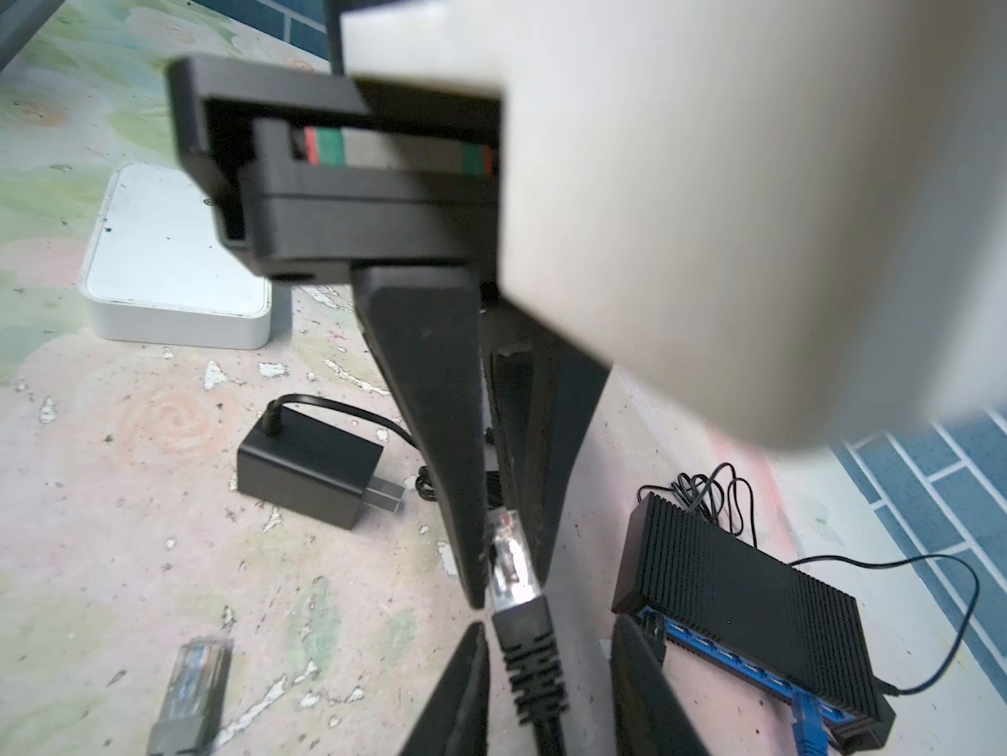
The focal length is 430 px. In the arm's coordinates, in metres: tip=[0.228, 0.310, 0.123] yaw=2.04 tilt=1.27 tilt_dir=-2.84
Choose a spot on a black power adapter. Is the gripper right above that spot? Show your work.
Black power adapter: at (316, 472)
Going straight down, the gripper lands at: (539, 639)
Gap right in the picture ≈ -0.059 m
Gap up in the picture ≈ 0.070 m
Picture right, in the arm's axes = (cos(yaw), sin(yaw)) = (cos(2.04), sin(2.04)) = (-0.452, 0.892)
Picture up, in the arm's axes = (-sin(yaw), cos(yaw)) = (-0.892, -0.452)
Move = gap right × picture right + gap up × picture up = -0.059 × (-0.452, 0.892) + 0.070 × (-0.892, -0.452) = (-0.036, -0.084) m
Goal = tip + move = (0.228, 0.310) + (-0.036, -0.084) = (0.192, 0.226) m
Length of the move = √((-0.036)² + (-0.084)²) = 0.091 m
Lined up (within 0.02 m)? 0.091 ≥ 0.02, so no
